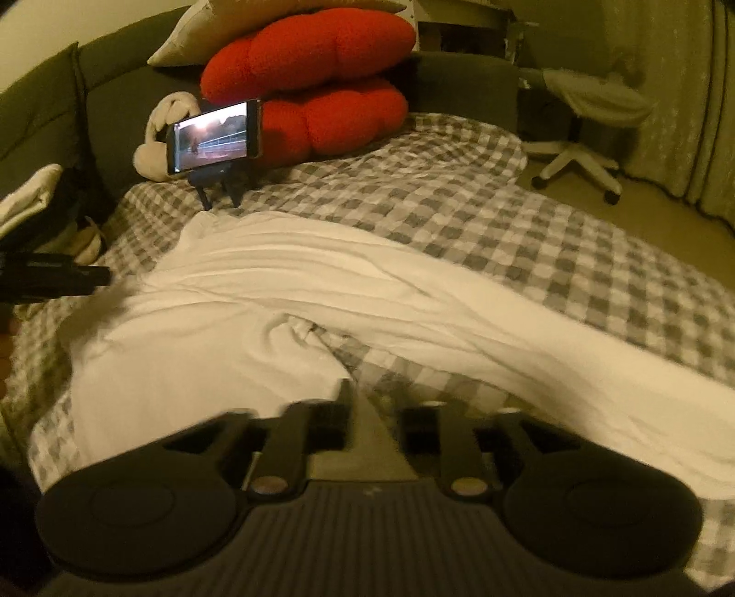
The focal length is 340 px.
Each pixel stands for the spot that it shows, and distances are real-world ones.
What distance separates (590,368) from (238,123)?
42.2 cm

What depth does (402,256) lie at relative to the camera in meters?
0.239

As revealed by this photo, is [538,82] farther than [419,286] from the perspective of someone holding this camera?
Yes

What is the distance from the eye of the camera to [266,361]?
0.593 feet

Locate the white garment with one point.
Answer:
(285, 294)

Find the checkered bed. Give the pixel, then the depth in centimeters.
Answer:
(460, 202), 31.5 centimeters

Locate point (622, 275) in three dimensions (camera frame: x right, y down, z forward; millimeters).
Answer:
(210, -25, 224)

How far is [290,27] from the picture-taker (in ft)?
1.106

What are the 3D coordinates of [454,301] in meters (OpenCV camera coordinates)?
(0.055, -0.003, 0.214)

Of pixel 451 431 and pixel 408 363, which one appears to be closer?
pixel 451 431

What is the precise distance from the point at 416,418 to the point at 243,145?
1.234 feet

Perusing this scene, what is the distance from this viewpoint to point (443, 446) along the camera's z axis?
0.074 m

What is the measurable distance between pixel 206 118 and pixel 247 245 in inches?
8.65

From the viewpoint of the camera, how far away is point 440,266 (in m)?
0.228

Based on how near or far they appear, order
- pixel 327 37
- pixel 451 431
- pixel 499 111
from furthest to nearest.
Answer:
pixel 499 111 > pixel 327 37 > pixel 451 431

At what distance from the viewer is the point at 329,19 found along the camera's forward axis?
34.0 centimetres

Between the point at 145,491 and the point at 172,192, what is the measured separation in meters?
0.516

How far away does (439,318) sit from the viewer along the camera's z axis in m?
0.214

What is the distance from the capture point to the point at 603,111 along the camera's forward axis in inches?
31.04
